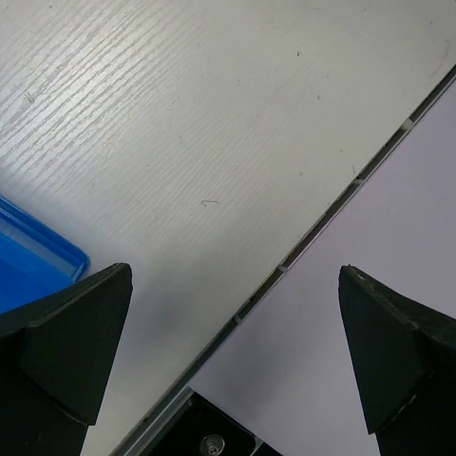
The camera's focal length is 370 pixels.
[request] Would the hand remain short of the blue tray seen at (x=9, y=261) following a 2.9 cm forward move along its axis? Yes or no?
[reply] no
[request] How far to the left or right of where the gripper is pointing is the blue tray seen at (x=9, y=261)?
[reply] About 10.1 cm to the left.
